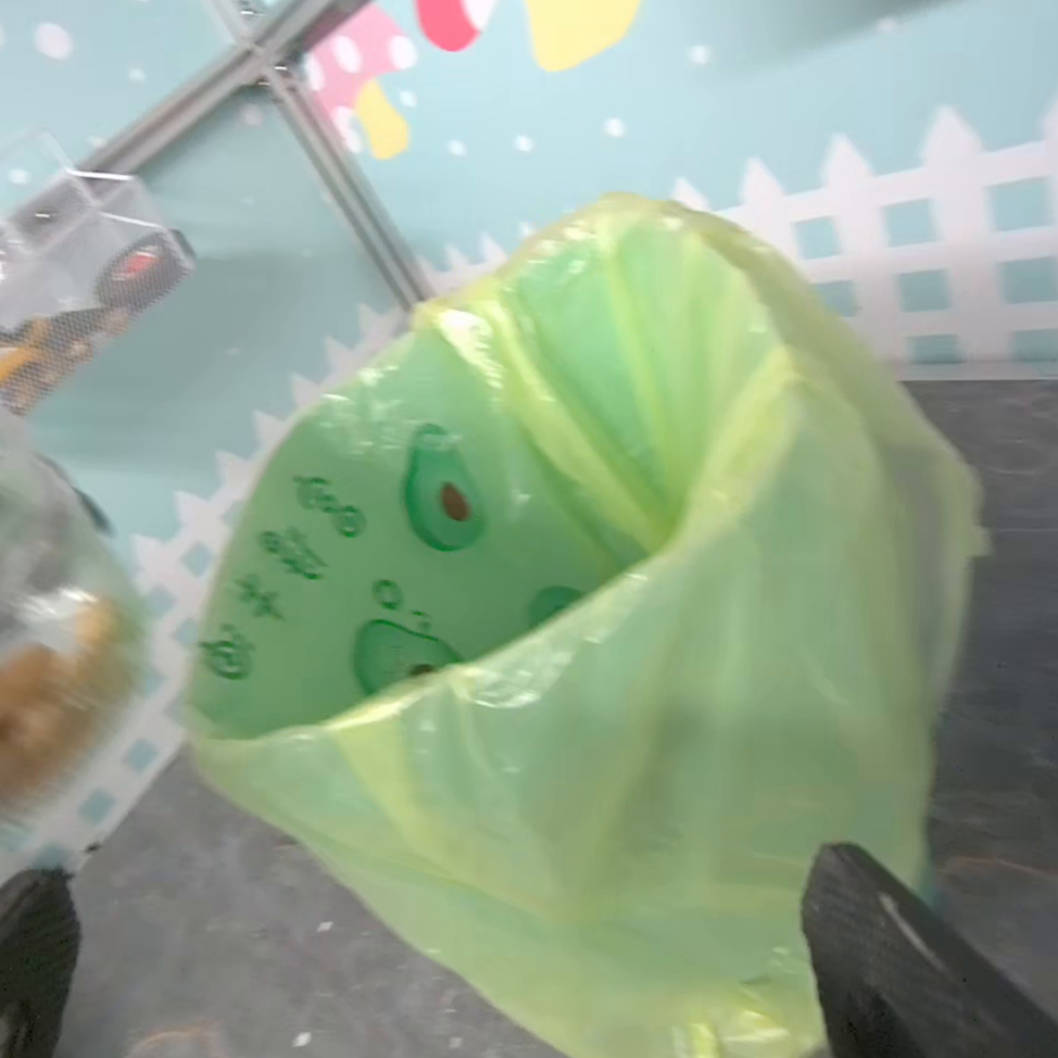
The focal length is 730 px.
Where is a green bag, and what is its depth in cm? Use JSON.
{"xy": [582, 627], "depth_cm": 16.4}
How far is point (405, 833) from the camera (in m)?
0.194
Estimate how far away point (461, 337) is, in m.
0.346
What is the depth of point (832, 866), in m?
0.091
